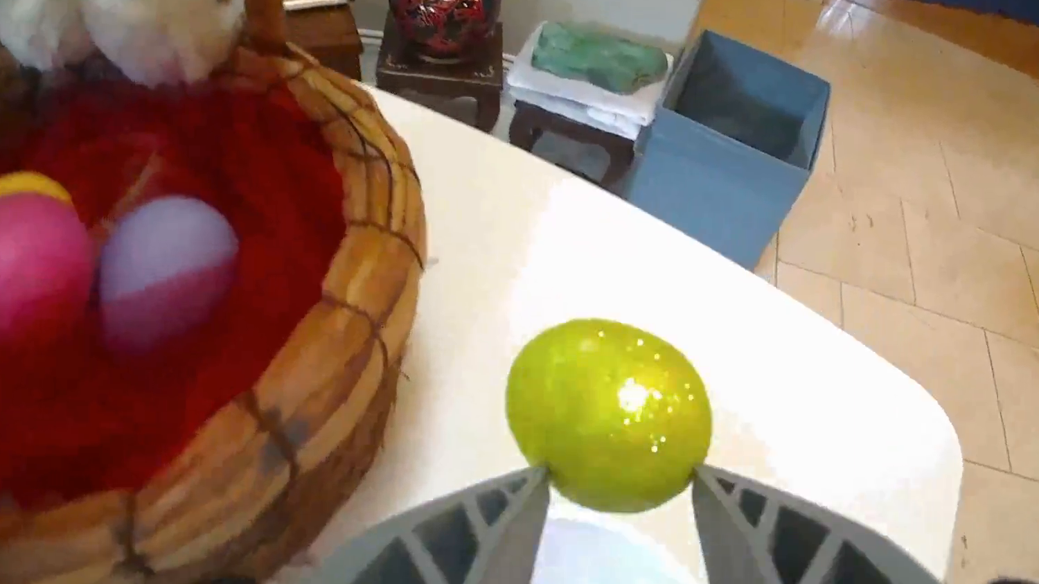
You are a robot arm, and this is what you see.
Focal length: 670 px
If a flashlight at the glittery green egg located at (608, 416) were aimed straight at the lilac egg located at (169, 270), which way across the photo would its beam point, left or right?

left

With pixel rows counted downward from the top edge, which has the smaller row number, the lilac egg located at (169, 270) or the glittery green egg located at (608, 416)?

the lilac egg

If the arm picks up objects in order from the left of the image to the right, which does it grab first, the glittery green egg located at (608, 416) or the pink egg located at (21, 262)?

the pink egg

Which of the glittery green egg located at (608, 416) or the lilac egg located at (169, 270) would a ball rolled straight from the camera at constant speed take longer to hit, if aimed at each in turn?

the lilac egg

